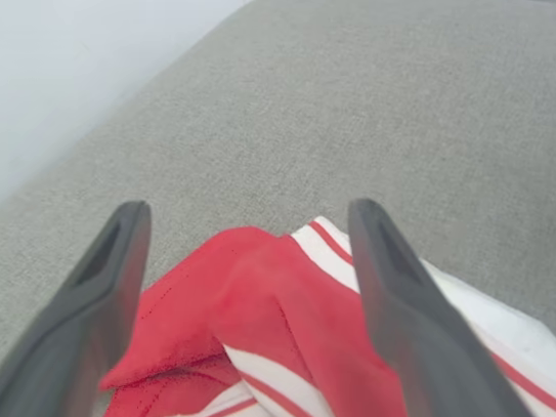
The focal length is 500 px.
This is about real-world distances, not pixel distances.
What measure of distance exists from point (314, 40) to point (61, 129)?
0.33m

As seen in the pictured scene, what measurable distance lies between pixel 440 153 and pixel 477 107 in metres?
0.06

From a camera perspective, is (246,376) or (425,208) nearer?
(246,376)

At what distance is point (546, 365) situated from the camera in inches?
6.85

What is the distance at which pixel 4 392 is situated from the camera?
0.06m

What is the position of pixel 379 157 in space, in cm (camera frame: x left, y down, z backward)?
(-6.4, -3.3, -32.6)

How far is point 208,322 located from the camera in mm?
201

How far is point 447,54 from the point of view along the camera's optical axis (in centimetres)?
40.6

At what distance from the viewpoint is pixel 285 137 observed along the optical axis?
1.147ft

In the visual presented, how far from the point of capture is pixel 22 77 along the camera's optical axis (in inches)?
20.52

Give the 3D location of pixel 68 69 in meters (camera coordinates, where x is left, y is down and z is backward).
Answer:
(0.244, -0.161, -0.567)

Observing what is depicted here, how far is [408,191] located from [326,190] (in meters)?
0.05

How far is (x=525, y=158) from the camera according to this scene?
0.32 m

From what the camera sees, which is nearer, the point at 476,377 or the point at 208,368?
the point at 476,377

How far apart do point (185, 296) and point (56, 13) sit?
442 mm

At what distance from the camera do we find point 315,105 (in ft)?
1.22

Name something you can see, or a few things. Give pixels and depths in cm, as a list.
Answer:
- garment (270, 382): 16.9 cm

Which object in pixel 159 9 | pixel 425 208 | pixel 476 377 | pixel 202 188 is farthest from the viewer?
pixel 159 9
